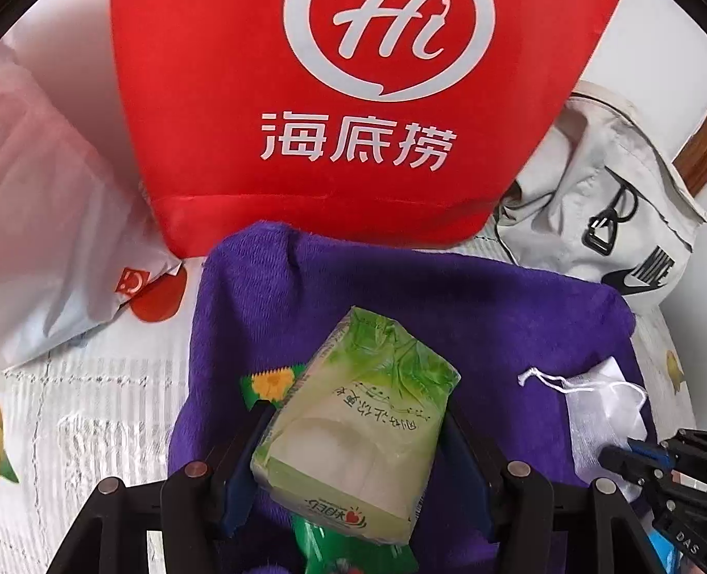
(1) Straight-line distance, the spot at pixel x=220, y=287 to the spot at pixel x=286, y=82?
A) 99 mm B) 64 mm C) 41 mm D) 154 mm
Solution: A) 99 mm
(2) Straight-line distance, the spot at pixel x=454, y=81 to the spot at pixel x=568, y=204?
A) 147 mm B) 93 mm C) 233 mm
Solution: A) 147 mm
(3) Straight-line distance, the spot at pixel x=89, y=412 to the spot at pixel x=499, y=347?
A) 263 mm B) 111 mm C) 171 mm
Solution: A) 263 mm
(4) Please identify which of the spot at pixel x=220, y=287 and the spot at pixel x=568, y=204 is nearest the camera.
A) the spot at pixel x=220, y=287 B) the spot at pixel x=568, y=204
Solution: A) the spot at pixel x=220, y=287
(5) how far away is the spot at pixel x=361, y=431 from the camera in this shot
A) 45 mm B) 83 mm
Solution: B) 83 mm
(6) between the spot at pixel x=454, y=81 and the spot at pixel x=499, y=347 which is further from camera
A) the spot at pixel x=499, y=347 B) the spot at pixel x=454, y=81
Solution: A) the spot at pixel x=499, y=347
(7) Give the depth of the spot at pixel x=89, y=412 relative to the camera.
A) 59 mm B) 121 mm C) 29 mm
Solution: B) 121 mm
